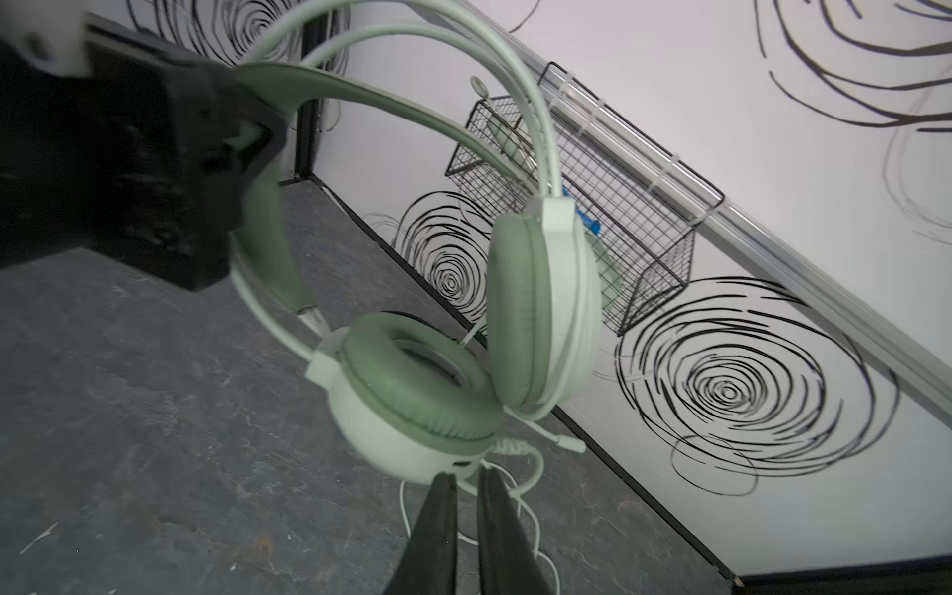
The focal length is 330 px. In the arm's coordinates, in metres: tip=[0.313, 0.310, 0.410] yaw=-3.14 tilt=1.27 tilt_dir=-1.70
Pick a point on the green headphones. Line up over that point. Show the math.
Green headphones: pixel (541, 309)
Going straight down, the gripper lands: below the picture
Offset right in the picture ≈ 0.036 m
Offset up in the picture ≈ 0.072 m
Picture right, in the arm's axes = (cos(yaw), sin(yaw)) = (cos(-3.14), sin(-3.14)) = (-1.000, -0.002)
Picture up, in the arm's axes = (-sin(yaw), cos(yaw)) = (0.002, -1.000)
Move = offset right × picture right + offset up × picture up = 0.036 × (-1.000, -0.002) + 0.072 × (0.002, -1.000) = (-0.036, -0.072) m
New position = tip + move = (0.313, 0.310) + (-0.036, -0.072) = (0.277, 0.238) m
Distance to move = √((-0.036)² + (-0.072)²) = 0.080 m
Lined up before moving (within 0.02 m)? 0.080 ≥ 0.02, so no
